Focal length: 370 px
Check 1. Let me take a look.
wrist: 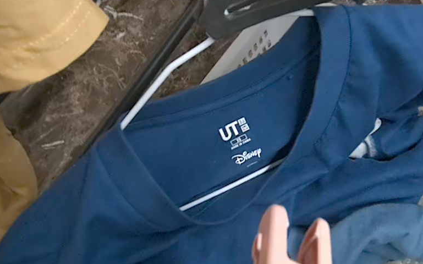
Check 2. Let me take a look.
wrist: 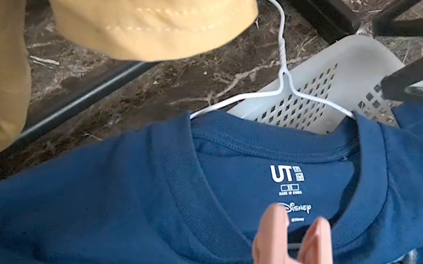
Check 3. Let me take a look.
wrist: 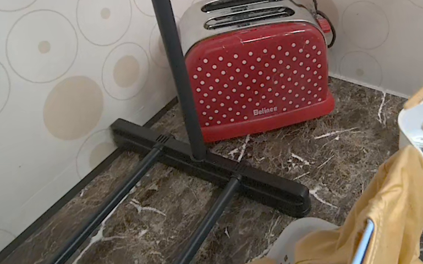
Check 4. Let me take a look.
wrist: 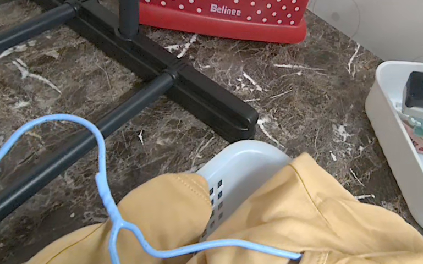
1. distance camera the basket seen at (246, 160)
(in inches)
12.7
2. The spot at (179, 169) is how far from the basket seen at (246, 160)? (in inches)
4.9
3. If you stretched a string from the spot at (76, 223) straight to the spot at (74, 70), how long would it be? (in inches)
7.5
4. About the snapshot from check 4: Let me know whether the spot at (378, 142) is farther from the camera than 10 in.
yes
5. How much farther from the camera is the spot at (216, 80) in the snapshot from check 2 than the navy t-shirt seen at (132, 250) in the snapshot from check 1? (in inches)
5.7
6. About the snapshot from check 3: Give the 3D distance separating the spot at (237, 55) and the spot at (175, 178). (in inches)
8.8
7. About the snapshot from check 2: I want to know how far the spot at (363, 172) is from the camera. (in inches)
10.1
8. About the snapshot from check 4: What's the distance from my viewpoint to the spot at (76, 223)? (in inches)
15.1
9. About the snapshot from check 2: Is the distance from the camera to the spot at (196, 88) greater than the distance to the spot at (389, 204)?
yes
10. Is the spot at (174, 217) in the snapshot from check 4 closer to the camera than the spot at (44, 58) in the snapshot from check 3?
yes
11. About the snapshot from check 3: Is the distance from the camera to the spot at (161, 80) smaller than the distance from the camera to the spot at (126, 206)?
no
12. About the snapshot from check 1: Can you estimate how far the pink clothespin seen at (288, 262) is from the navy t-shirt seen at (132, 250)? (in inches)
7.9
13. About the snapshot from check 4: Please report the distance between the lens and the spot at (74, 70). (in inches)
19.3
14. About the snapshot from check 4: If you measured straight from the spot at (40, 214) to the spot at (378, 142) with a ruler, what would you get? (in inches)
16.1
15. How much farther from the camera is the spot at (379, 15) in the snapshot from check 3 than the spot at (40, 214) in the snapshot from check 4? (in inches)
12.0
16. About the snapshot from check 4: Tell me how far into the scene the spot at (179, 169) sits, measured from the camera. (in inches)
16.9
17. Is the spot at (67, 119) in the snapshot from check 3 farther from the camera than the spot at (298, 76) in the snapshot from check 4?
yes
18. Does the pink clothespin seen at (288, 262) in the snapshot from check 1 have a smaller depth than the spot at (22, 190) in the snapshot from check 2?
yes
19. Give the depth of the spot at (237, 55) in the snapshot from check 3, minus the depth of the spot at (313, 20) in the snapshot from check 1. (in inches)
13.2
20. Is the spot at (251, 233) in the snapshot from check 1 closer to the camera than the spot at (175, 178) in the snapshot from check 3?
yes
